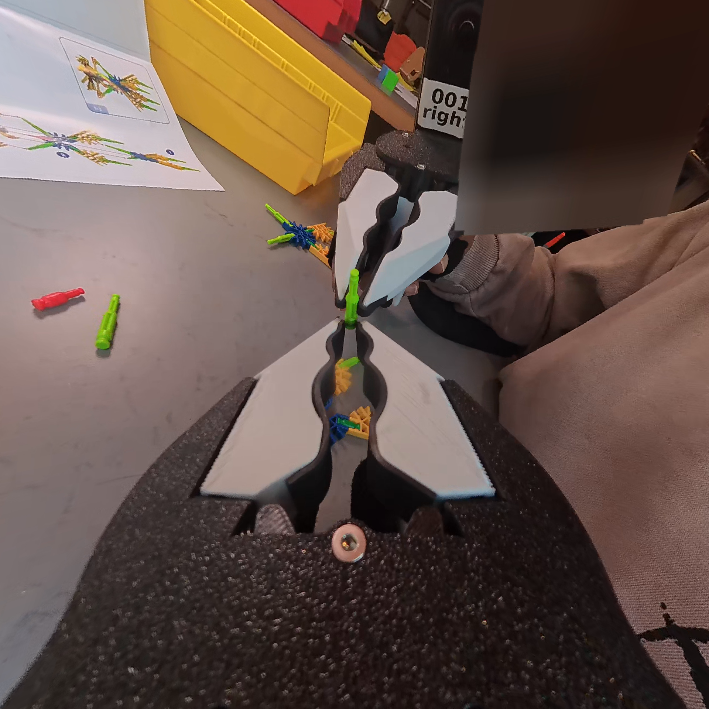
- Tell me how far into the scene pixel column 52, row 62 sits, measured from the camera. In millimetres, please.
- The depth is 233 millimetres.
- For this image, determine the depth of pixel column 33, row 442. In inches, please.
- Roughly 4.8 inches from the viewpoint.
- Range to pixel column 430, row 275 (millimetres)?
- Somewhere near 213 millimetres.
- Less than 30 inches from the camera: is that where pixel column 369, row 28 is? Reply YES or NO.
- NO
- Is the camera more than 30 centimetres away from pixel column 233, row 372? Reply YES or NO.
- NO
